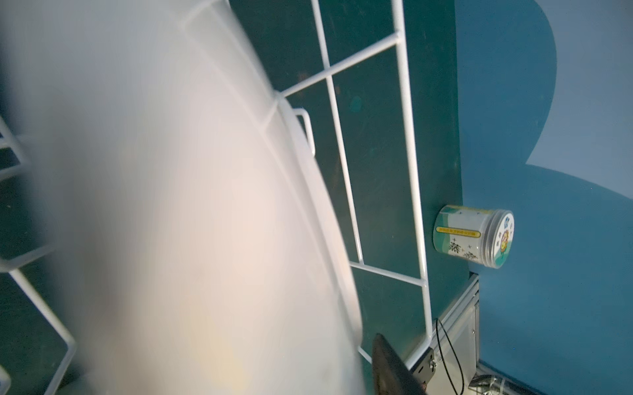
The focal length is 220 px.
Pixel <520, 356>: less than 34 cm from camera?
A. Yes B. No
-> B
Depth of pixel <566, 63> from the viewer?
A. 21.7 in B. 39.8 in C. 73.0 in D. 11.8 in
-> D
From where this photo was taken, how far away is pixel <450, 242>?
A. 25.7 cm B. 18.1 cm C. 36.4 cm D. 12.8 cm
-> C
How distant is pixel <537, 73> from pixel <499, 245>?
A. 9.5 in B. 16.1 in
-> A
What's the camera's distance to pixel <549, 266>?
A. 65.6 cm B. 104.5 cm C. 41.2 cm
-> C
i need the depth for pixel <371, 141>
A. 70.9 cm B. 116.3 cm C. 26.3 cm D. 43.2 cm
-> C
